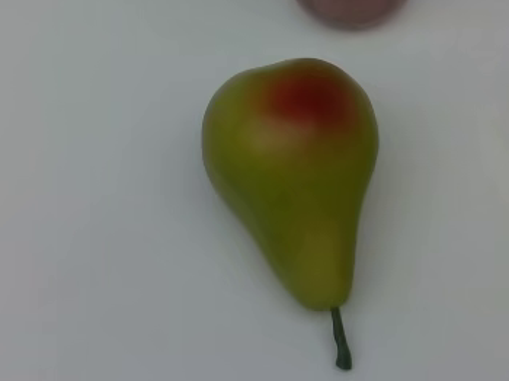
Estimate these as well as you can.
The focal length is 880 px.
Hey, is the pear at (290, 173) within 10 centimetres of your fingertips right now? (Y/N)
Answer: N.
